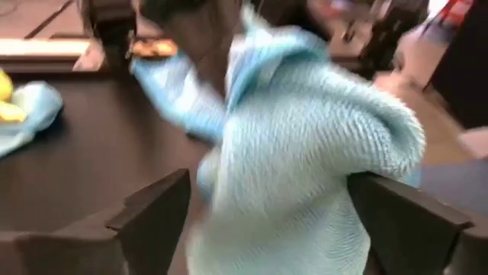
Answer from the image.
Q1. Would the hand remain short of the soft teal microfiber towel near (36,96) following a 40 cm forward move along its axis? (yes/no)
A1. No.

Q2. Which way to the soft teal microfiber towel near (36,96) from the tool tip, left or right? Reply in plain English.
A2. Relative to my fingers, the soft teal microfiber towel near (36,96) is on my left.

